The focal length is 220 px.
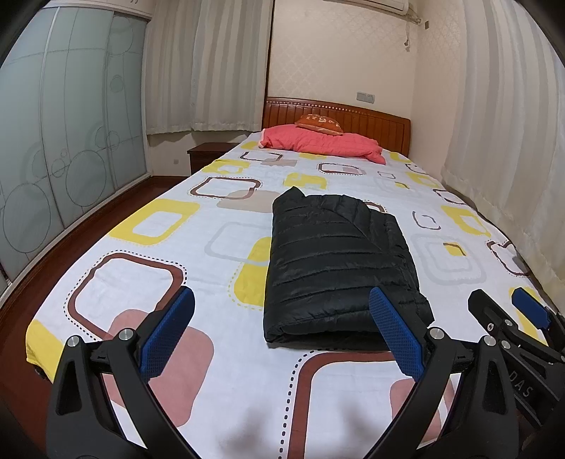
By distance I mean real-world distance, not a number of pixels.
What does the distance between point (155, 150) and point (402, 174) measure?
8.074 feet

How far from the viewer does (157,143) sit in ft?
6.771

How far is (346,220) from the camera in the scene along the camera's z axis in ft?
1.375

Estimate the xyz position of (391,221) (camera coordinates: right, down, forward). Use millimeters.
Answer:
(239, -17, 444)

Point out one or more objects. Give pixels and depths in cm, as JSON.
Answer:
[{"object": "patterned white bedsheet", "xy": [148, 254], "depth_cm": 43.3}]

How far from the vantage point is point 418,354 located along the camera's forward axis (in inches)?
2.40

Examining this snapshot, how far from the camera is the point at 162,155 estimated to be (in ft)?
7.039

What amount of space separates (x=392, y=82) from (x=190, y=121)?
6.519 feet

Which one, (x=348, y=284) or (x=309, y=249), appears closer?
(x=348, y=284)

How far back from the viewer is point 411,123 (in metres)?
1.659

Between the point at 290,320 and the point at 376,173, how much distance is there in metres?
1.090

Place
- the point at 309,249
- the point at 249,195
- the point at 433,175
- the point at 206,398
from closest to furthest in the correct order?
the point at 206,398, the point at 309,249, the point at 249,195, the point at 433,175

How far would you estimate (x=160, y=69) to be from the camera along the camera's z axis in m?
1.576

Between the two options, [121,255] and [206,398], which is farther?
[121,255]

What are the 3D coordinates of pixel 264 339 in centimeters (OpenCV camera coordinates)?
(-2.8, 16.6, 30.1)

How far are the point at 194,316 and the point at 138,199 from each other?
2.202m

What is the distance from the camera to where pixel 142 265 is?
1.320 ft

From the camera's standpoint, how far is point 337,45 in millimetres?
1417
